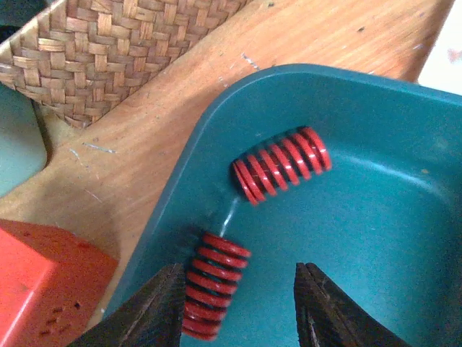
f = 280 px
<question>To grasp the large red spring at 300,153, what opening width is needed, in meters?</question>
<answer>roughly 0.025 meters</answer>
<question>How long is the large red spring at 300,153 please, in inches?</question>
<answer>roughly 2.0 inches</answer>
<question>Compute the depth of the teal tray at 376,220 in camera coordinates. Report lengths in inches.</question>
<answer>roughly 6.5 inches</answer>
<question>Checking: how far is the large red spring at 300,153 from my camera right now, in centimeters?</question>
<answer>roughly 16.2 centimeters</answer>
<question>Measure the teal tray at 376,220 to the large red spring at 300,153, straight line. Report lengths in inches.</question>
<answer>roughly 2.4 inches</answer>
